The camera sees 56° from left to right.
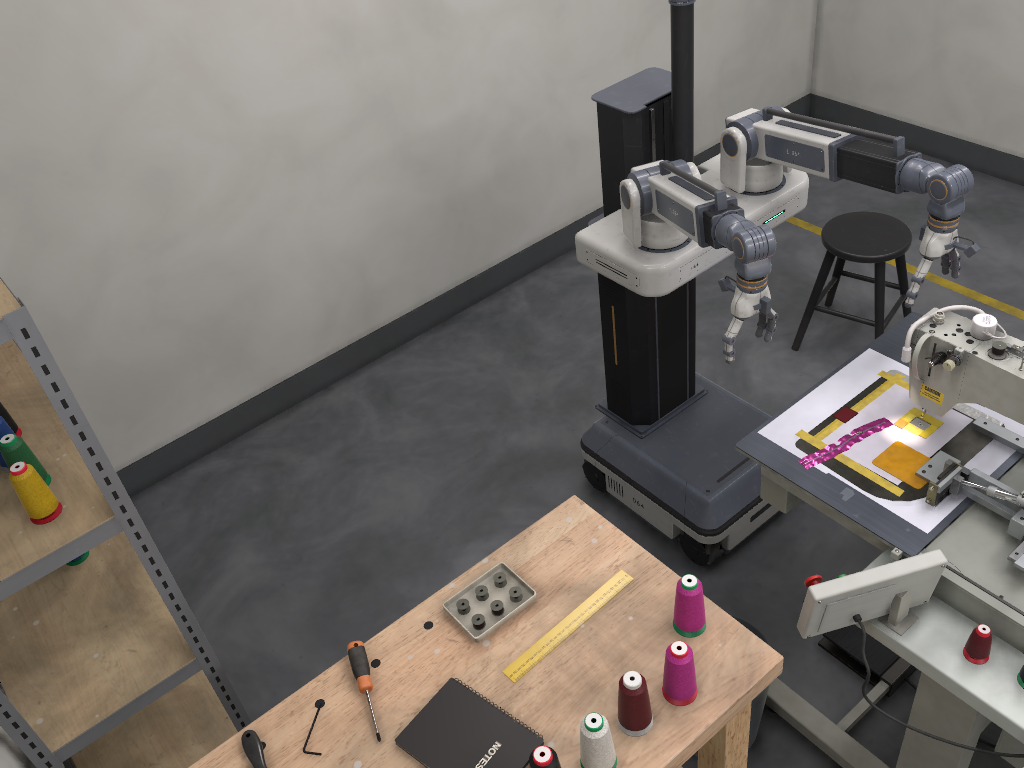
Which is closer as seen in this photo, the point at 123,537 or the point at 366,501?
the point at 123,537

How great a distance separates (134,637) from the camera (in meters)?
2.184

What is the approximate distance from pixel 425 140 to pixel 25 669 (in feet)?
7.093

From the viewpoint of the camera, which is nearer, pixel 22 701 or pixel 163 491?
pixel 22 701

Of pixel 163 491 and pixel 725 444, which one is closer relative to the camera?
pixel 725 444

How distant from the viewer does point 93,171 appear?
2796 millimetres

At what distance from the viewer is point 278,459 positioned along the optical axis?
3423 millimetres

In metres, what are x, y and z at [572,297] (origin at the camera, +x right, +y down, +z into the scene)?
(0.248, -0.354, 3.960)

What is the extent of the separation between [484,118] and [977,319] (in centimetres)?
219.8

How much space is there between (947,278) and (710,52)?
141.5 centimetres

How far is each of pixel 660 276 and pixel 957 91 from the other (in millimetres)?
2755

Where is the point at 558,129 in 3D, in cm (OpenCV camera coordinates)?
(18.6, -102.0, 387.8)

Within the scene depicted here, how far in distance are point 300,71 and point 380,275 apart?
836 mm

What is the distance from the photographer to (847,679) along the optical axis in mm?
2516

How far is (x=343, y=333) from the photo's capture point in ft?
11.975

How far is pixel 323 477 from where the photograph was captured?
332.6 cm

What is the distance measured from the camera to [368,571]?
9.789 ft

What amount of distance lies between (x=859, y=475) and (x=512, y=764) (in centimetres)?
92.4

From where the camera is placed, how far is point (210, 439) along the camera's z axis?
136.49 inches

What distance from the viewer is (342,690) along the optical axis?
1.741 m

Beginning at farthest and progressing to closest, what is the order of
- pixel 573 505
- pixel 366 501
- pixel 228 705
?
pixel 366 501 → pixel 228 705 → pixel 573 505

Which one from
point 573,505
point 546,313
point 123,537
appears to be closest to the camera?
point 573,505

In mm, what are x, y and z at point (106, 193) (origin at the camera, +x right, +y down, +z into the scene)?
(-1194, -561, 2848)
